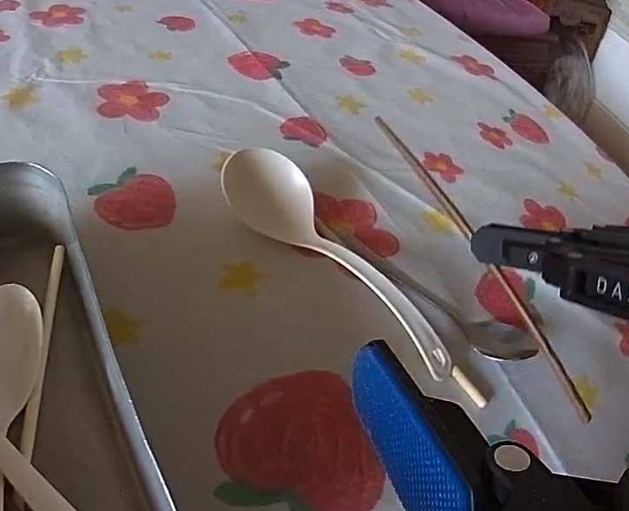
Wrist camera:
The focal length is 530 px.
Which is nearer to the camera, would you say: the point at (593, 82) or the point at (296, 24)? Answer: point at (296, 24)
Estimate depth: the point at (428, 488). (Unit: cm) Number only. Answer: 8.1
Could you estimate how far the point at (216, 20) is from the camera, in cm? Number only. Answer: 48.6
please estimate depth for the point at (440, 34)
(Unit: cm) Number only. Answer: 60.3
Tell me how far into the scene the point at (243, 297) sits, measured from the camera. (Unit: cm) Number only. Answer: 27.7
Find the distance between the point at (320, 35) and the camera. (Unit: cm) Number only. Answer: 51.4
